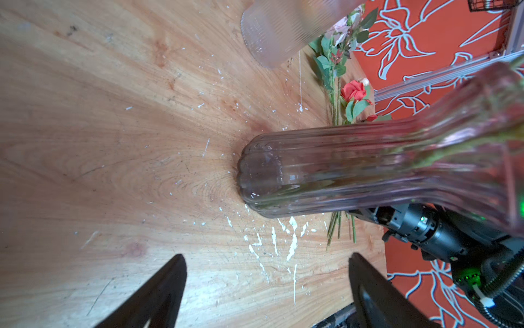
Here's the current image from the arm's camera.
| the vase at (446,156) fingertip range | 6.0 in |
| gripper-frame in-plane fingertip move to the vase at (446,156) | 5.4 in to the right, then 1.1 in up |
